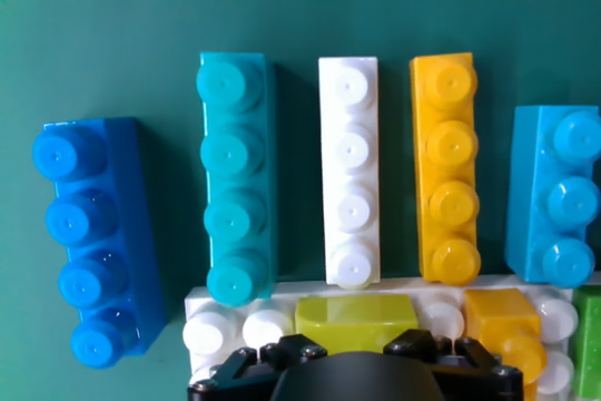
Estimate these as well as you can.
<question>The location of the yellow brick at x=443, y=78: how do I move the orange-yellow brick at x=503, y=319 there, using the camera's left/right, up/down and forward/back?</question>
<answer>left by 3 centimetres / up by 12 centimetres / back by 0 centimetres</answer>
<question>Quick one: the yellow brick at x=443, y=78 wider than 2 centimetres? Answer yes or no.</question>
<answer>yes</answer>
<question>In the photo, is the yellow brick at x=443, y=78 right or left of the blue brick at x=85, y=150?</question>
<answer>right</answer>
<question>In the frame, which way do you look from the orange-yellow brick at x=503, y=319 to find the blue brick at x=85, y=150: down or up?</question>
<answer>up</answer>
